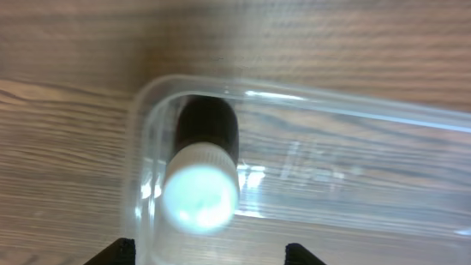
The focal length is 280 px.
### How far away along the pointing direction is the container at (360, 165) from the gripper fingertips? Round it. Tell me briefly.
Looks like 13 cm.

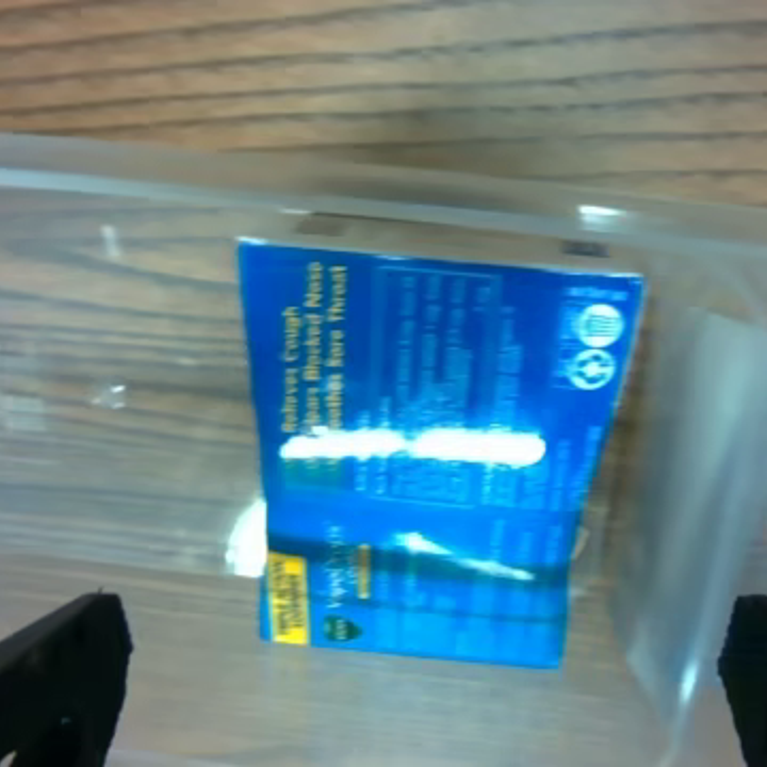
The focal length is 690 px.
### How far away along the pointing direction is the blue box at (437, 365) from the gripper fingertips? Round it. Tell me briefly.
Looks like 6 cm.

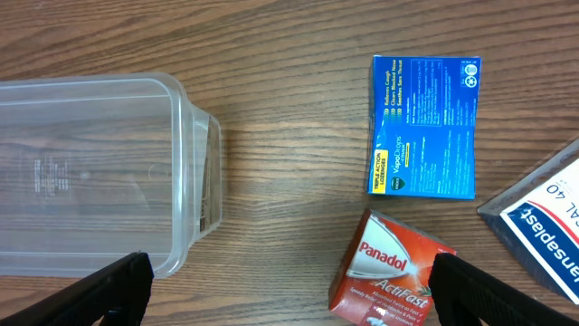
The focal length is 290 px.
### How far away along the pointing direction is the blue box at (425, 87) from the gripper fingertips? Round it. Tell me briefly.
Looks like 16 cm.

